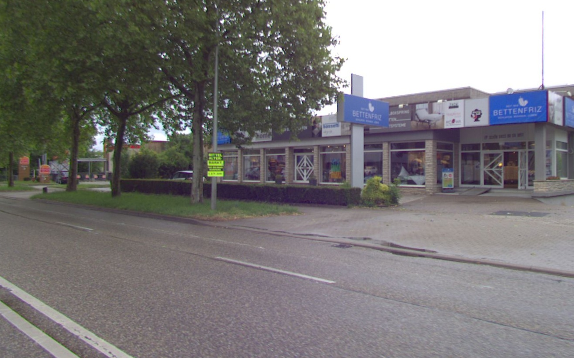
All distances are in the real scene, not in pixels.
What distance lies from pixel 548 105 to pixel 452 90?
672 inches

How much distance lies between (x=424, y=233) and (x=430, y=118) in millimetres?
14108

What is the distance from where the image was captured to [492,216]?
14104mm

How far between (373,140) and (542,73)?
10.3m

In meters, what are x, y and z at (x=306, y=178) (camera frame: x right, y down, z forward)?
(1.52, -0.03, 32.49)

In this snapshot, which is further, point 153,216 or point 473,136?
point 473,136

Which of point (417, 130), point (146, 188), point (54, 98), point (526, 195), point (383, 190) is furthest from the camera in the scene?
point (146, 188)

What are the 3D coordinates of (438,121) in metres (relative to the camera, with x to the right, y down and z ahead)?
(8.52, -3.14, 23.69)

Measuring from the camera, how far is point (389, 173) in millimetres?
26581

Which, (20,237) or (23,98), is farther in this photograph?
(23,98)

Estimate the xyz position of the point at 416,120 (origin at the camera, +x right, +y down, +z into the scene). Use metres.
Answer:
(7.57, -3.29, 24.67)

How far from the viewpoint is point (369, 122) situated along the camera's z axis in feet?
66.1

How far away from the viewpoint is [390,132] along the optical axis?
2592 centimetres

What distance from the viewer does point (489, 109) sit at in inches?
843

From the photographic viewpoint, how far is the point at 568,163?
24.2 m

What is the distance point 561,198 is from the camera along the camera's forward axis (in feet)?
71.8

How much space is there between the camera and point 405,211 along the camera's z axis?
16.8 metres

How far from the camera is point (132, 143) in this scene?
110 ft

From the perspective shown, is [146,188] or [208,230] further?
[146,188]

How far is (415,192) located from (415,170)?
7.47 meters

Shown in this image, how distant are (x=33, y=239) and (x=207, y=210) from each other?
656 centimetres

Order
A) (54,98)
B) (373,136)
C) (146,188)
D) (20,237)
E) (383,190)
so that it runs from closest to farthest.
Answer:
(20,237)
(54,98)
(383,190)
(373,136)
(146,188)

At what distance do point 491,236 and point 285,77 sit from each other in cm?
1079
